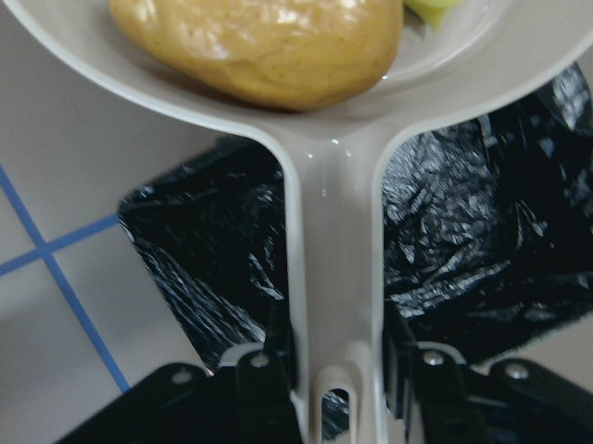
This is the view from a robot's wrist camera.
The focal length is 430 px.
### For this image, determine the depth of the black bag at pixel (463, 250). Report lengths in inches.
14.3 in

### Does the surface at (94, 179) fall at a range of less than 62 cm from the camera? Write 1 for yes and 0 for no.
1

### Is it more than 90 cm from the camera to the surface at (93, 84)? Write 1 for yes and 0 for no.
0

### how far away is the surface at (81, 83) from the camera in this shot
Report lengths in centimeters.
36.9 cm

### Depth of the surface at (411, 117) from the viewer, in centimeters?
14.5 cm

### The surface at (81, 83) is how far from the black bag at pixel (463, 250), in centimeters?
35.4 cm

